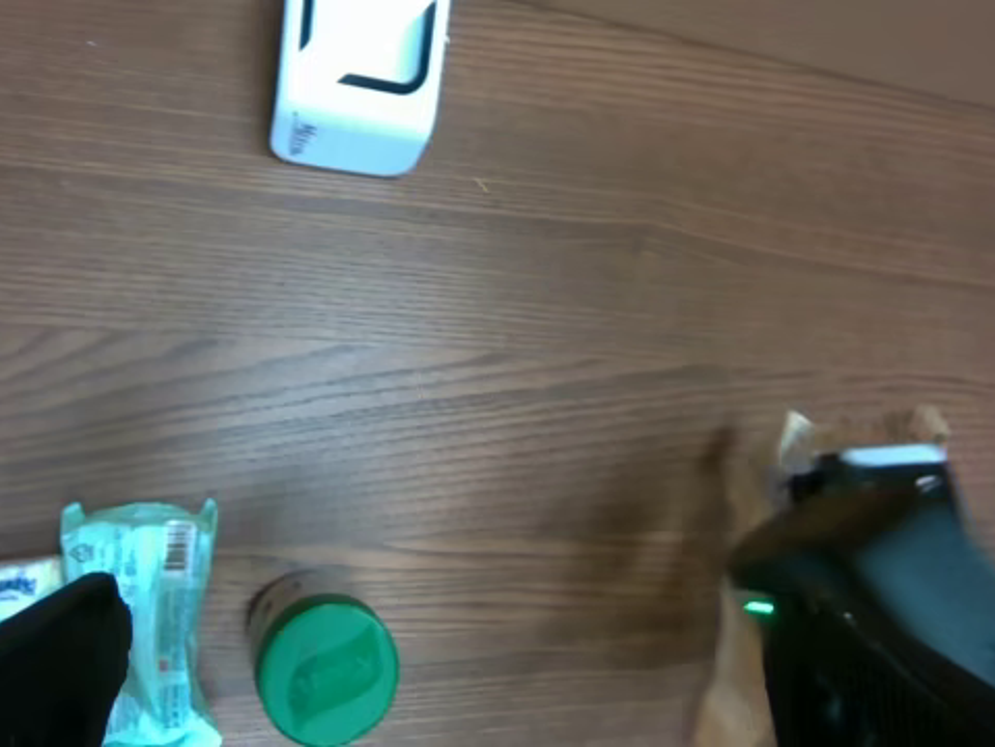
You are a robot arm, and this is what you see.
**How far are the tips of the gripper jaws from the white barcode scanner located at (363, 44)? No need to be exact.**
34 centimeters

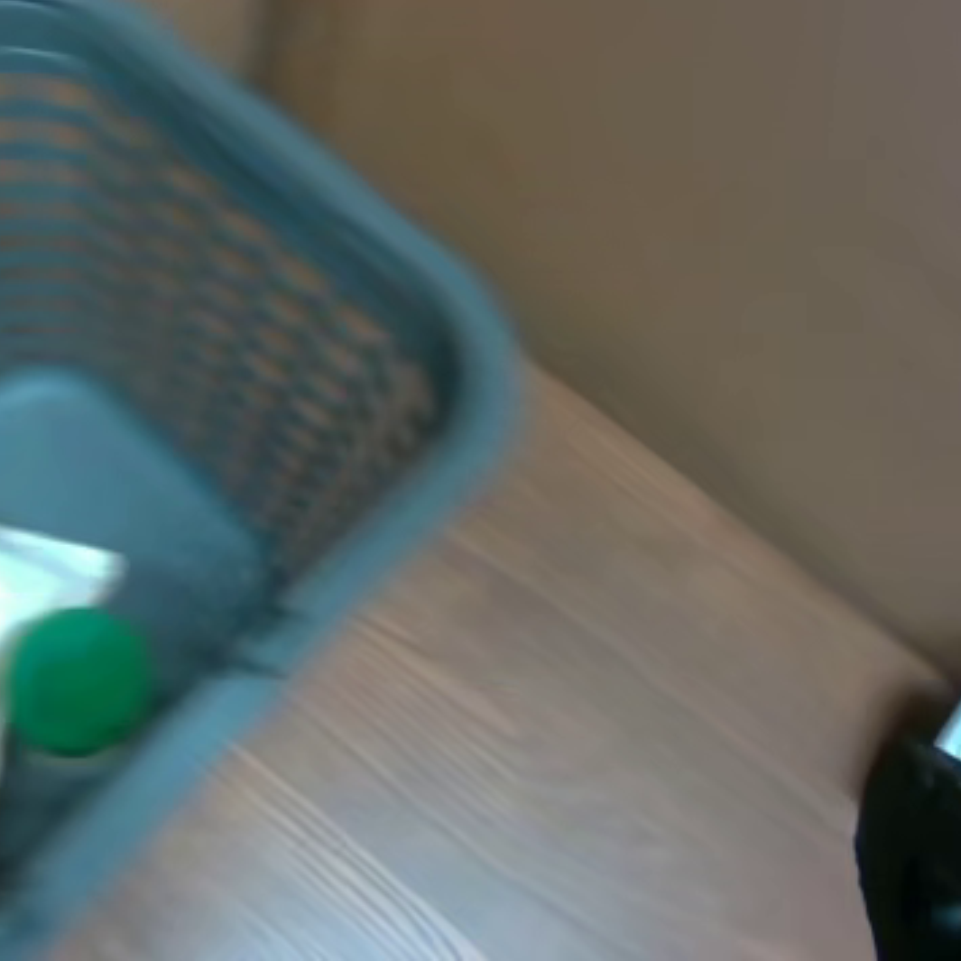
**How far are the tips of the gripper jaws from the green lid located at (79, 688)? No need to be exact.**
33 centimeters

